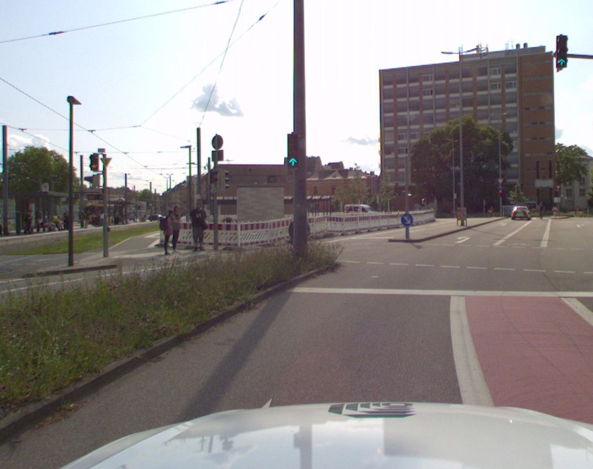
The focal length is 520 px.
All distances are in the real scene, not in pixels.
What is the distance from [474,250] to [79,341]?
47.5 feet

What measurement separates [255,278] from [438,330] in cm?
381

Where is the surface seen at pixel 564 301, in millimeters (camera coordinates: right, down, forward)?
(4378, 1084, 7949)

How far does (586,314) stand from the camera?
23.0 feet

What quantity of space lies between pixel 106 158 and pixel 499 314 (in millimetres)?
15167

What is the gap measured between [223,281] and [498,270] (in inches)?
283

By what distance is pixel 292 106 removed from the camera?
1251 cm

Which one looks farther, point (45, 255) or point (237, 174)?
point (237, 174)

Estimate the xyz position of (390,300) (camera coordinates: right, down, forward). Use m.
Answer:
(1.59, 1.06, 8.40)

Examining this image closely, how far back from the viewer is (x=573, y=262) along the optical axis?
13.3 metres

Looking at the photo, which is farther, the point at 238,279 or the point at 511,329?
the point at 238,279

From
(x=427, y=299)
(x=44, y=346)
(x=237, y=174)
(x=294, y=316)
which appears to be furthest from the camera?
(x=237, y=174)

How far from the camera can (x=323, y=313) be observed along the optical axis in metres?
7.45

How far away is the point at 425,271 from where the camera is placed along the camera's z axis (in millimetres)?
11902

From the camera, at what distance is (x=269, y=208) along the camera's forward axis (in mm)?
31085

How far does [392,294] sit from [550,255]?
8893 mm

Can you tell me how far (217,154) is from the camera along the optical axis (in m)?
21.1

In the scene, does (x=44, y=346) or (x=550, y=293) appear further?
(x=550, y=293)

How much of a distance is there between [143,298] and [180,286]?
87 cm

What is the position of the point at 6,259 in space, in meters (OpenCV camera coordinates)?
(-10.18, 0.81, 20.11)

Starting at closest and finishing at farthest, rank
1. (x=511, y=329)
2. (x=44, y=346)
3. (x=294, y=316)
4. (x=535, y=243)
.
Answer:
1. (x=44, y=346)
2. (x=511, y=329)
3. (x=294, y=316)
4. (x=535, y=243)

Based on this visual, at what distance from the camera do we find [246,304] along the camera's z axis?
799 centimetres

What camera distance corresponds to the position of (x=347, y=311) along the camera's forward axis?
755 centimetres
